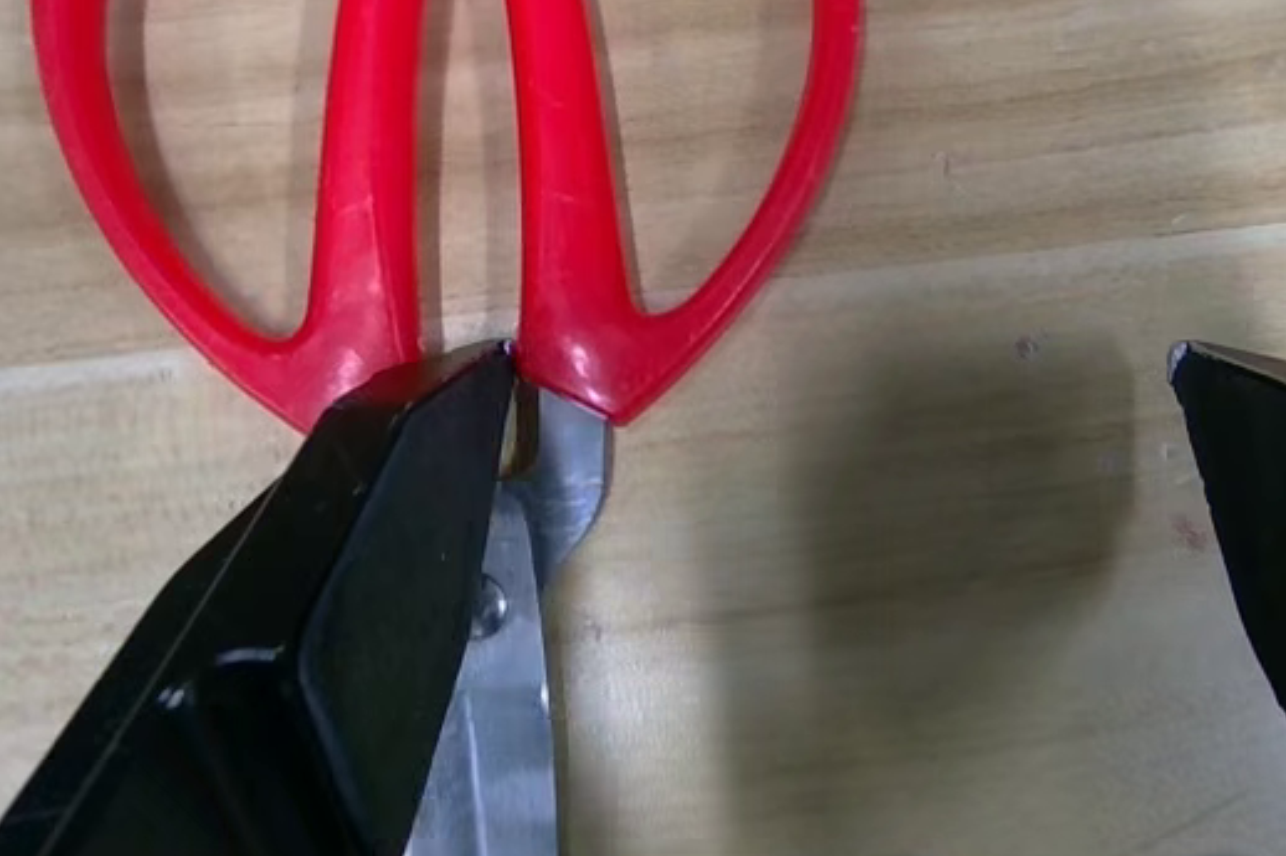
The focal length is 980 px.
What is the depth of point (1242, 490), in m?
0.09
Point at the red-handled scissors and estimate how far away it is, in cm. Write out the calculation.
Pixel: (589, 346)
Edge pixels: (43, 78), (852, 78)
Span in pixels = 852 − 43 = 809 px
Physical span ≈ 8.8 cm
Depth = focal length × physical span / span in pixels = 980 × 8.8 / 809 = 10.7 cm
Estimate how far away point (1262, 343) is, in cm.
11.7
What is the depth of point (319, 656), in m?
0.06
